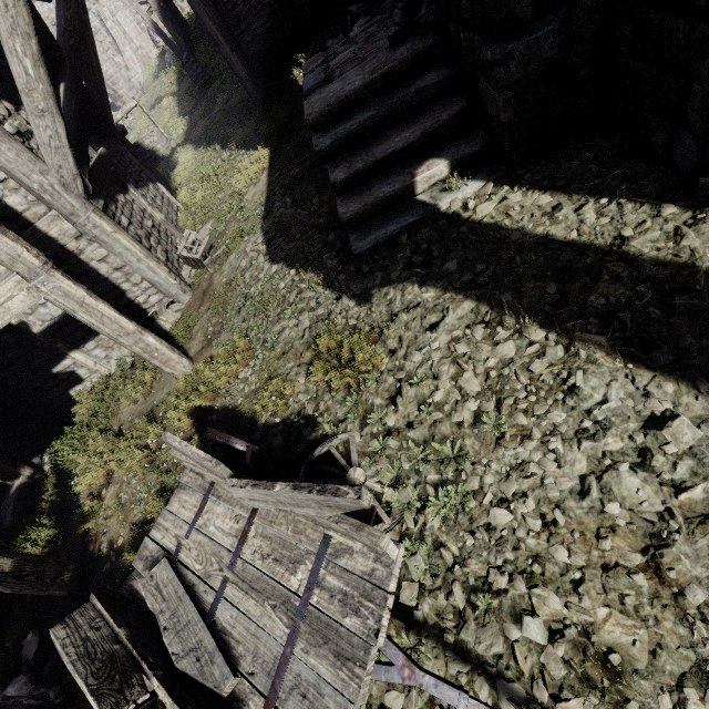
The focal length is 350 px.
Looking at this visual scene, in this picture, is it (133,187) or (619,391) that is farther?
(133,187)

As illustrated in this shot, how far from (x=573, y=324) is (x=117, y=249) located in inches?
304

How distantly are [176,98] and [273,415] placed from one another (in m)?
20.4

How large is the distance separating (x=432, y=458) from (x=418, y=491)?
35cm

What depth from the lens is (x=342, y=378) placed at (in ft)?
14.7

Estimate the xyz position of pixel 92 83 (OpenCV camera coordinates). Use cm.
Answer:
(-640, -661, 866)

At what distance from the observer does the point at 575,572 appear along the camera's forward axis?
263 centimetres

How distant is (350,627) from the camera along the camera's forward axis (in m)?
2.42

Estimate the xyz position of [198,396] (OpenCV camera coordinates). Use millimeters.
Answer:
(-2499, 667, 5691)

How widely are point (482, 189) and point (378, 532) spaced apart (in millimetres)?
4514

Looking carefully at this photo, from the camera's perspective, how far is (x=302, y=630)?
2584 mm

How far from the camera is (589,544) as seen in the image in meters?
2.67

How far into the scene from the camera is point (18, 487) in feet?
24.2

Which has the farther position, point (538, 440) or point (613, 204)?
point (613, 204)

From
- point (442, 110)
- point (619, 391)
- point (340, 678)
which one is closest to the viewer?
point (340, 678)

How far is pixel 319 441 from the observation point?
4.33 m

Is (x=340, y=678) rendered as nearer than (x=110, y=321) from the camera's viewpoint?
Yes

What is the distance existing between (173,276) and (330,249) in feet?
12.8

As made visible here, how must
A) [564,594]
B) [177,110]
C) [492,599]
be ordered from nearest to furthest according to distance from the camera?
[564,594] → [492,599] → [177,110]

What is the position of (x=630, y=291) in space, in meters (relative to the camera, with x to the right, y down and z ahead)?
(2.60, -0.59, 3.33)

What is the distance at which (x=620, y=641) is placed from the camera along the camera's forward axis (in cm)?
237

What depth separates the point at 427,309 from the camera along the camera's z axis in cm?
442

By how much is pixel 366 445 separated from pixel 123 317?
4443 mm
